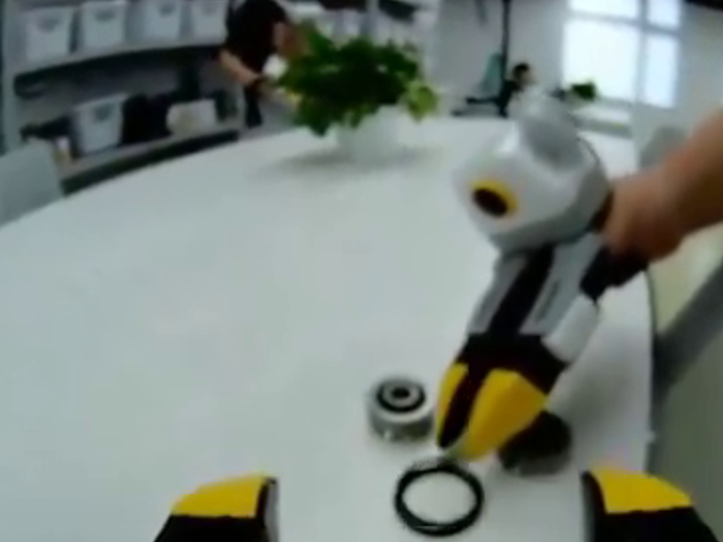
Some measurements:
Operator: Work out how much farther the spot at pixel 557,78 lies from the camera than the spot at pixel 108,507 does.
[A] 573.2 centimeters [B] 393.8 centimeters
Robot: B
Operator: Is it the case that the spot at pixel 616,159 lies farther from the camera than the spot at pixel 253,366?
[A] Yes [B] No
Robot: A
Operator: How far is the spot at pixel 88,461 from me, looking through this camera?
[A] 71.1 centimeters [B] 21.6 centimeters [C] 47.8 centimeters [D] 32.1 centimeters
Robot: B
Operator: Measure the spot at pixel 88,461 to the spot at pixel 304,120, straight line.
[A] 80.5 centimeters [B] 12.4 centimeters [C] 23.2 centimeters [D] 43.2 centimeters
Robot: A
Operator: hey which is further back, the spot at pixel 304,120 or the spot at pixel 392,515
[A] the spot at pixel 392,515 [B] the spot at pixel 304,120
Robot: B
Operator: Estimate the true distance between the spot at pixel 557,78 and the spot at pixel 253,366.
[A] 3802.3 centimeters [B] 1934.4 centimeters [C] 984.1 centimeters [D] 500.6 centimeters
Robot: D
